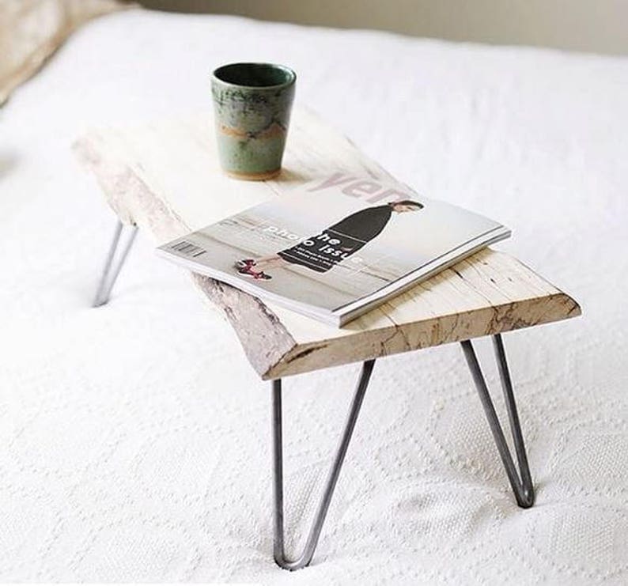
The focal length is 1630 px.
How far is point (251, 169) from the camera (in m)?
1.48
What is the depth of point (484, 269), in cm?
131.0
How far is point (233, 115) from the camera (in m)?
1.47
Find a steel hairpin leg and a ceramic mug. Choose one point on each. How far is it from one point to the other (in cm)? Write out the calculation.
Steel hairpin leg: at (331, 477), depth ≈ 127.7 cm
Ceramic mug: at (252, 117), depth ≈ 146.6 cm
Gap across the image ≈ 31.1 cm
Depth gap = 146.6 - 127.7 = 18.9 cm
Distance = √(gap across the image² + depth gap²) = √(31.1² + 18.9²) = 36.4 cm
